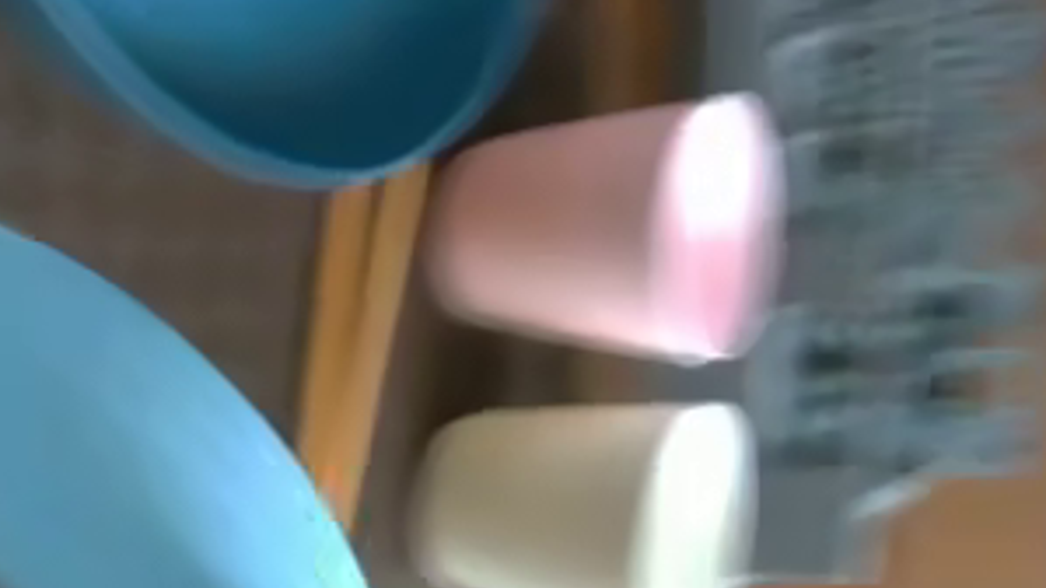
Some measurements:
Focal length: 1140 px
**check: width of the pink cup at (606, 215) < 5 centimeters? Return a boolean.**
False

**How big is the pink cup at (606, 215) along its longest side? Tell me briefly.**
I'd say 10.8 centimeters.

